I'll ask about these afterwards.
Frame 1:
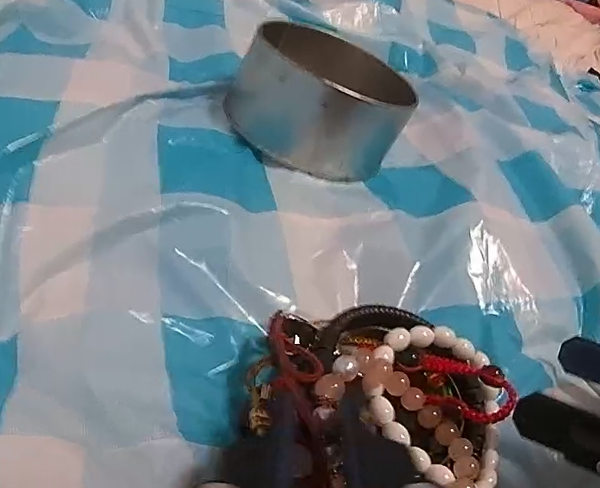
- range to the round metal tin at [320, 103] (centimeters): 21.7
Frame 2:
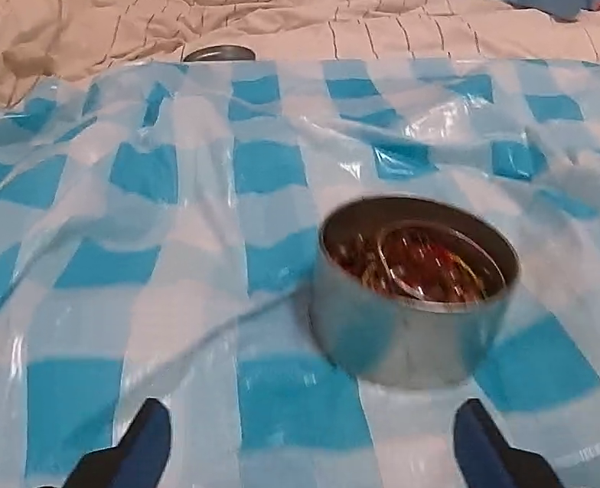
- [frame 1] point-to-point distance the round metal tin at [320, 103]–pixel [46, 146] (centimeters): 12.7
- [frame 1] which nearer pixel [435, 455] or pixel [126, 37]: pixel [435, 455]
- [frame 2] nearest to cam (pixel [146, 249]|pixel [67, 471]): pixel [67, 471]
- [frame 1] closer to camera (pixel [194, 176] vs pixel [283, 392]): pixel [283, 392]
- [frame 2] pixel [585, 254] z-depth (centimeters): 24.1
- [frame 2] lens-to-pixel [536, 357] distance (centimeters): 20.5
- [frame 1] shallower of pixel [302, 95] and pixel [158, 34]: pixel [302, 95]
